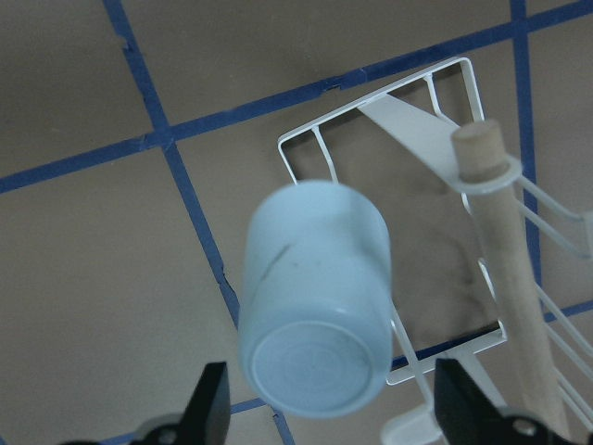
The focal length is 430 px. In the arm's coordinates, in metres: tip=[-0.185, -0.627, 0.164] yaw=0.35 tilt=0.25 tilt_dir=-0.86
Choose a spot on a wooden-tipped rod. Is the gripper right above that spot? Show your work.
Wooden-tipped rod: at (477, 157)
Going straight down, the gripper lands at: (328, 371)
Gap right in the picture ≈ 0.039 m
Gap up in the picture ≈ 0.085 m
Picture right, in the arm's axes = (cos(yaw), sin(yaw)) = (cos(0.35), sin(0.35)) = (0.939, 0.343)
Picture up, in the arm's axes = (-sin(yaw), cos(yaw)) = (-0.343, 0.939)
Move = gap right * picture right + gap up * picture up = 0.039 * (0.939, 0.343) + 0.085 * (-0.343, 0.939) = (0.007, 0.093) m
Target = tip + move = (-0.185, -0.627) + (0.007, 0.093) = (-0.178, -0.534) m
Distance to move = sqrt(0.007^2 + 0.093^2) = 0.093 m
Lined up (within 0.02 m)? 0.093 >= 0.02, so no
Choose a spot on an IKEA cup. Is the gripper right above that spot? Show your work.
IKEA cup: at (315, 277)
Going straight down, the gripper lands at: (328, 371)
Gap right in the picture ≈ -0.003 m
Gap up in the picture ≈ 0.034 m
Picture right, in the arm's axes = (cos(yaw), sin(yaw)) = (cos(0.35), sin(0.35)) = (0.939, 0.343)
Picture up, in the arm's axes = (-sin(yaw), cos(yaw)) = (-0.343, 0.939)
Move = gap right * picture right + gap up * picture up = -0.003 * (0.939, 0.343) + 0.034 * (-0.343, 0.939) = (-0.014, 0.031) m
Target = tip + move = (-0.185, -0.627) + (-0.014, 0.031) = (-0.199, -0.596) m
Distance to move = sqrt((-0.014)^2 + 0.031^2) = 0.034 m
Lined up (within 0.02 m)? 0.034 >= 0.02, so no
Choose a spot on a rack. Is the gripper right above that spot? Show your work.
Rack: at (418, 135)
Going straight down, the gripper lands at: (328, 371)
Gap right in the picture ≈ 0.044 m
Gap up in the picture ≈ 0.082 m
Picture right, in the arm's axes = (cos(yaw), sin(yaw)) = (cos(0.35), sin(0.35)) = (0.939, 0.343)
Picture up, in the arm's axes = (-sin(yaw), cos(yaw)) = (-0.343, 0.939)
Move = gap right * picture right + gap up * picture up = 0.044 * (0.939, 0.343) + 0.082 * (-0.343, 0.939) = (0.013, 0.092) m
Target = tip + move = (-0.185, -0.627) + (0.013, 0.092) = (-0.172, -0.535) m
Distance to move = sqrt(0.013^2 + 0.092^2) = 0.093 m
Lined up (within 0.02 m)? 0.093 >= 0.02, so no
